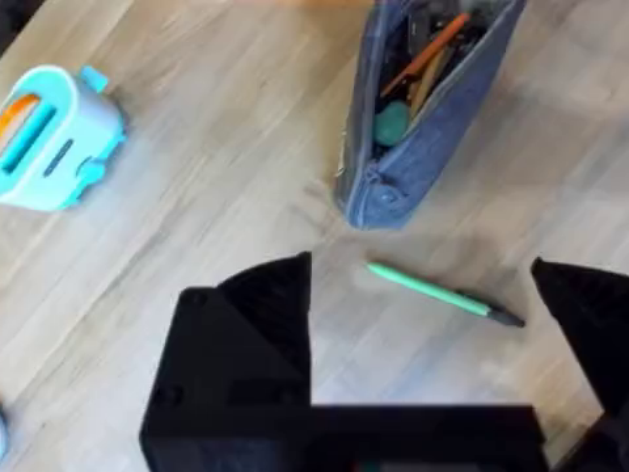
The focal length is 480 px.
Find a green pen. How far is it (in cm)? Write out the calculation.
Position in the image: (442, 294)
Opposite edges: (366, 266), (524, 324)
Apparent size = sqrt((524 - 366)**2 + (324 - 266)**2) = 168 px
Physical size ~ 15.0 cm
Depth = focal length * physical size / apparent size = 480 * 15.0 / 168 = 42.9 cm
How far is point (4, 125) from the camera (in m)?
0.42
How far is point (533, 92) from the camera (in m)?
0.44
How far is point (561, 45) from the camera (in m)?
0.44
